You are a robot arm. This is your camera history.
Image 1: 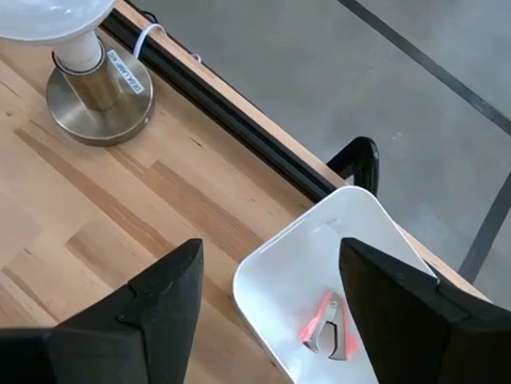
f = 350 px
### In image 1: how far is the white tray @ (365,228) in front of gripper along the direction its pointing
about 6.9 inches

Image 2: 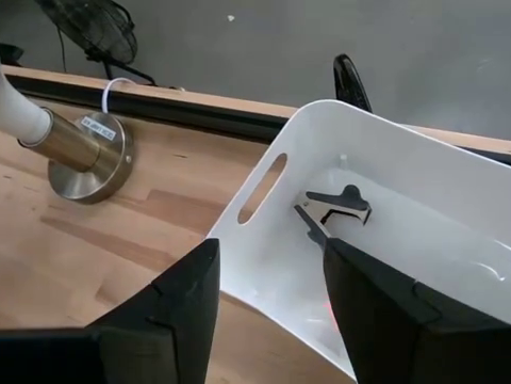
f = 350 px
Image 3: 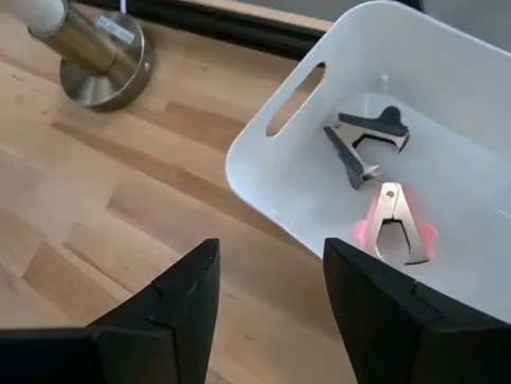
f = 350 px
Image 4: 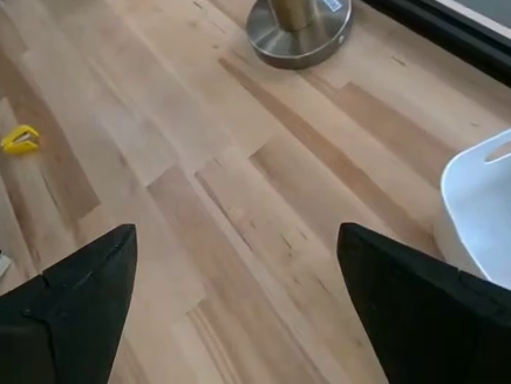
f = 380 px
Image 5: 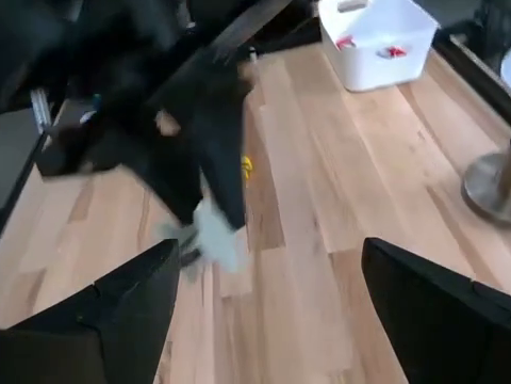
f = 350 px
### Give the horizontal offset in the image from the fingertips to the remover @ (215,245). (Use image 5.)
left: 1.0 inches

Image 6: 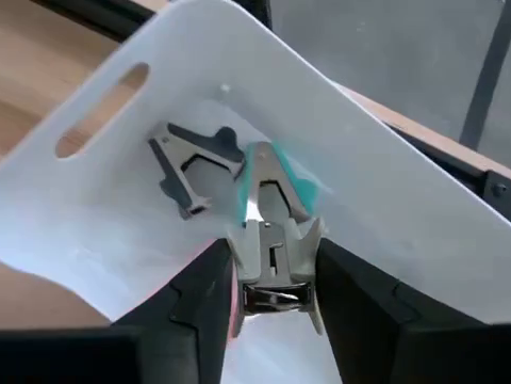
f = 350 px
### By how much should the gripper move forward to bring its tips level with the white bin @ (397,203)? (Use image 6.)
about 2.8 inches

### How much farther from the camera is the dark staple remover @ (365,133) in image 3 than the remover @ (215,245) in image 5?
1.6 inches

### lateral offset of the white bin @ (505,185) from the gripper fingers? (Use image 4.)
right: 7.5 inches

